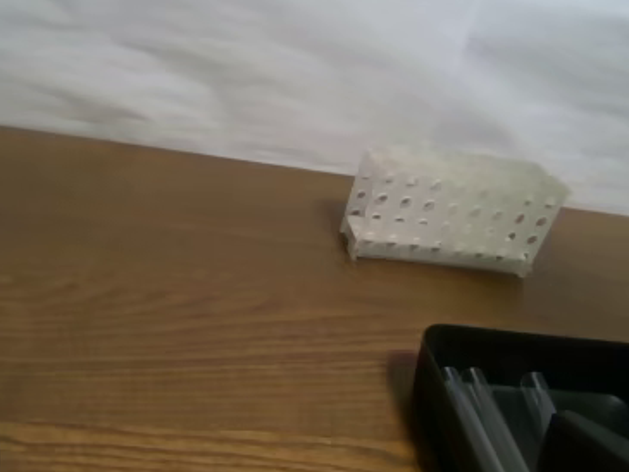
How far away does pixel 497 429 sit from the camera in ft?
1.151

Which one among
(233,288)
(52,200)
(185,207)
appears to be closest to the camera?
(233,288)

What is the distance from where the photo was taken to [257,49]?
0.577 metres

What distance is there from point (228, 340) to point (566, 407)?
0.232 m

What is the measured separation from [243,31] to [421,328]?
34.4cm

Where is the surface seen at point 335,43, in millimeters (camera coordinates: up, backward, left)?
(200, -587, -20)

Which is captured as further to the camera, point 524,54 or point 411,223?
point 524,54

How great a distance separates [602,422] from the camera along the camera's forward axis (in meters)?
0.387

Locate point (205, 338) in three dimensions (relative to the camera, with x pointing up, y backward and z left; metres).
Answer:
(-0.068, -0.364, 0.072)

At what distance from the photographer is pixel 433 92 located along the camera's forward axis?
2.072 ft

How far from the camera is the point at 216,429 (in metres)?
0.302

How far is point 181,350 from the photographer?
0.348m

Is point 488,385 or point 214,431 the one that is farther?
point 488,385

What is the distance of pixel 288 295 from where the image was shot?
429 mm

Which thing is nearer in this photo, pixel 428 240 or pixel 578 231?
pixel 428 240

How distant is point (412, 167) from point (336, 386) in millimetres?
207

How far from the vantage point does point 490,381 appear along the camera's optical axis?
38.7 cm

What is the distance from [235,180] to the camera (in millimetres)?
582

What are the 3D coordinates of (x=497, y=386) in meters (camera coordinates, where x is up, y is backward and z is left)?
(-0.102, -0.389, -0.123)

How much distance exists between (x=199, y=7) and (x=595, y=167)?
512 mm

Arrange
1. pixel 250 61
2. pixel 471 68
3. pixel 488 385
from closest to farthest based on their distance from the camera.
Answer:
pixel 488 385
pixel 250 61
pixel 471 68

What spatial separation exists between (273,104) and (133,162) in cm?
16.3

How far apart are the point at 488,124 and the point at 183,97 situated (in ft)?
1.144
